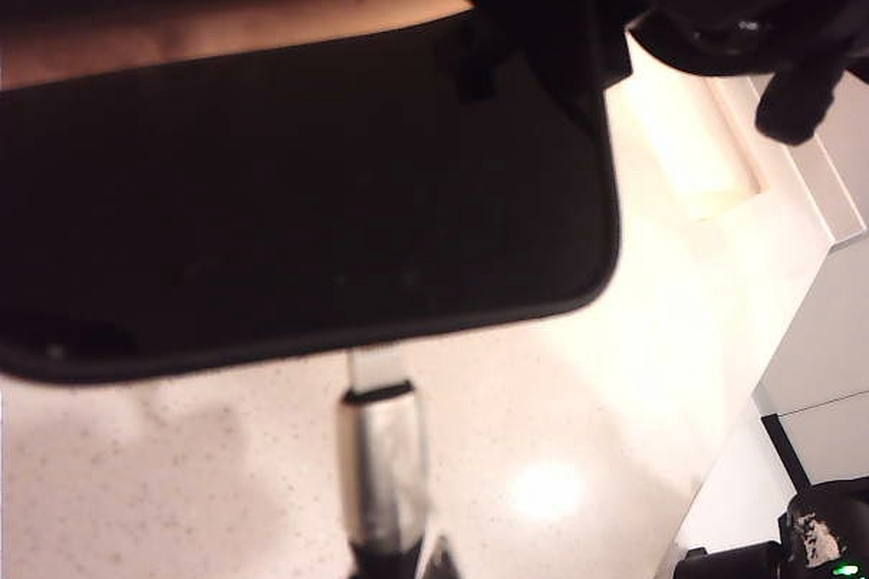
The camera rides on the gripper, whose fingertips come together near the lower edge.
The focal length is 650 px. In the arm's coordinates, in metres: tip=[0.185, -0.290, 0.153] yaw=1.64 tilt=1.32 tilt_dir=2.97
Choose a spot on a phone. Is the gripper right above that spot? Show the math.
Phone: at (286, 181)
Going straight down, the gripper lands: below the image
Error right in the image: about -0.046 m
Error up in the image: about 0.018 m
Image right, in the arm's axes = (cos(yaw), sin(yaw)) = (cos(1.64), sin(1.64)) = (-0.069, 0.998)
Image up, in the arm's axes = (-sin(yaw), cos(yaw)) = (-0.998, -0.069)
Move = error right * image right + error up * image up = -0.046 * (-0.069, 0.998) + 0.018 * (-0.998, -0.069) = (-0.015, -0.047) m
Target = tip + move = (0.185, -0.290) + (-0.015, -0.047) = (0.170, -0.337) m
Distance to move = sqrt((-0.015)^2 + (-0.047)^2) = 0.049 m
Lined up (within 0.02 m)? 0.049 >= 0.02, so no
